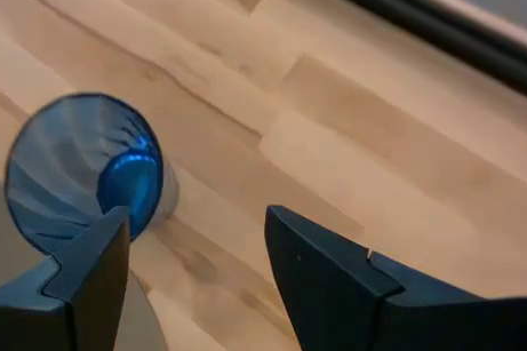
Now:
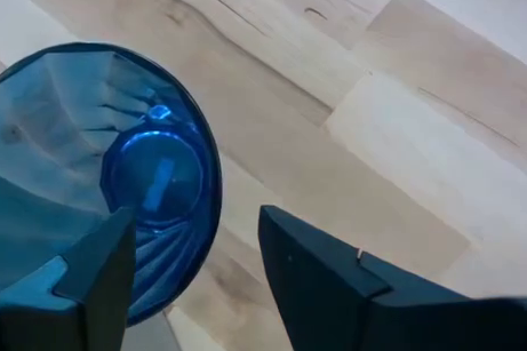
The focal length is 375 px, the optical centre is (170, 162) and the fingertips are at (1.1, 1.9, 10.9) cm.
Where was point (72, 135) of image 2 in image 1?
[79, 159]
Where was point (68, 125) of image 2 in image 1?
[76, 152]
